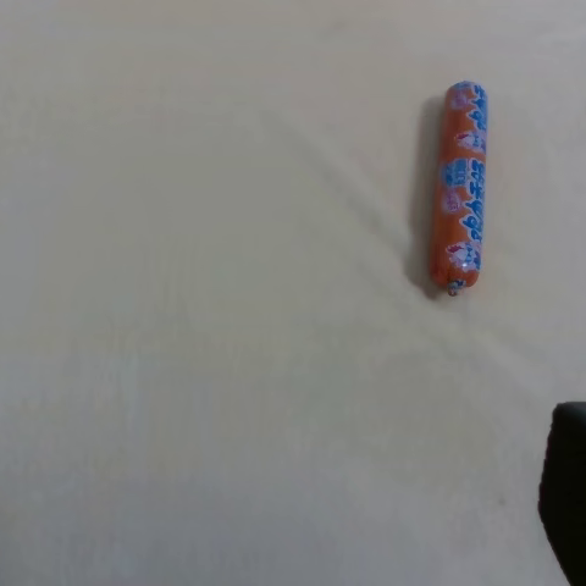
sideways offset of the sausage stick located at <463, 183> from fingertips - Right: 14.4 cm.
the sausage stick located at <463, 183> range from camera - 43.6 cm.
